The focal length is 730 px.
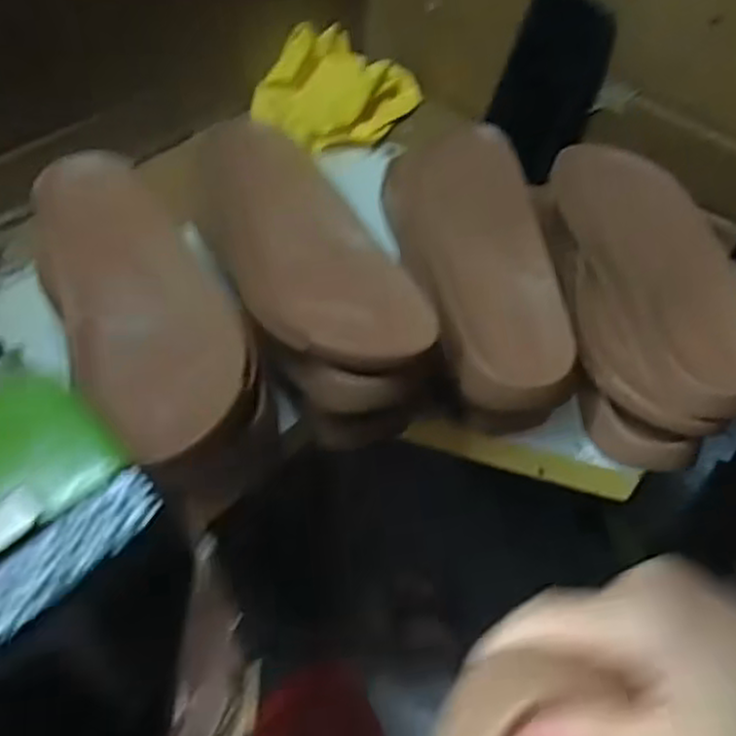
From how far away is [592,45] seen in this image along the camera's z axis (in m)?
0.64

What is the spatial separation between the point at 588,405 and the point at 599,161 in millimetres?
213

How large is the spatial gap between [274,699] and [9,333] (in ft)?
2.02

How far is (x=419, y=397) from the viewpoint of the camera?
526 mm

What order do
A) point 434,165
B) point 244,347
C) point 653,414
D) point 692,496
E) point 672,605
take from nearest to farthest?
point 672,605 < point 244,347 < point 653,414 < point 434,165 < point 692,496

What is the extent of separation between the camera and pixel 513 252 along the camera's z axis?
1.739ft

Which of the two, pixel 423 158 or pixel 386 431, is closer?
pixel 386 431

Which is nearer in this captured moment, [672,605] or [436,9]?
[672,605]

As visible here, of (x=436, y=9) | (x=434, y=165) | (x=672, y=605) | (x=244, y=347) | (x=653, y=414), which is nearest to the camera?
(x=672, y=605)

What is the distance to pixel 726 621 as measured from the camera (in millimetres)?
267

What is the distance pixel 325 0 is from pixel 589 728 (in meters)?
0.71

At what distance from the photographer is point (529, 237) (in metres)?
0.54

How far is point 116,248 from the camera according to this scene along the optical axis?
49.1 cm

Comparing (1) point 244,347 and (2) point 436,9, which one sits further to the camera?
(2) point 436,9

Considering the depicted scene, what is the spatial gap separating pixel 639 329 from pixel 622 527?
2.900 ft

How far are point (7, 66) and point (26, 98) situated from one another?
0.03 meters

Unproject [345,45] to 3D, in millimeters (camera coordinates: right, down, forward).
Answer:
(-24, -342, 774)

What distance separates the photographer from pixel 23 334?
22.60 inches

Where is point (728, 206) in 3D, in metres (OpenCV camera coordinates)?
(0.308, -0.138, 0.624)

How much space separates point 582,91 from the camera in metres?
0.67

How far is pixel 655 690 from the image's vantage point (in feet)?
0.85

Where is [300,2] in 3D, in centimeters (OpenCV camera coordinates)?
(-6.8, -36.8, 73.5)

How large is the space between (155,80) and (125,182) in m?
0.19
